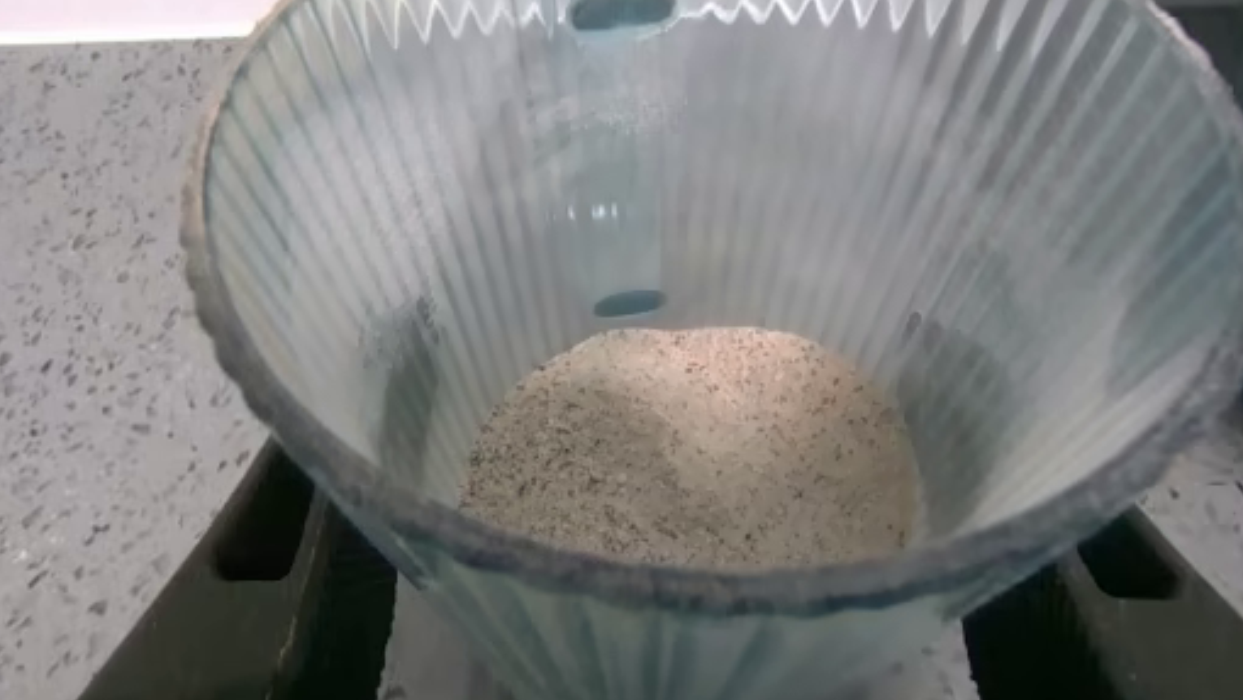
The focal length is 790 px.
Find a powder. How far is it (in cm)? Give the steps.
Location: (698, 447)
Opposite edges: (474, 447), (910, 447)
Size in the image = 910 - 474 = 436 px
Real size ≈ 8.4 cm
Distance = focal length × real size / size in the image = 790 × 8.4 / 436 = 15.2 cm
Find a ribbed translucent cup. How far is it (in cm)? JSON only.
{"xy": [764, 145], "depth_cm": 13.5}
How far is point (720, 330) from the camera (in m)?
0.169
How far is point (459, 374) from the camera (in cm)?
14.5
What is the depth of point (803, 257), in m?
0.148
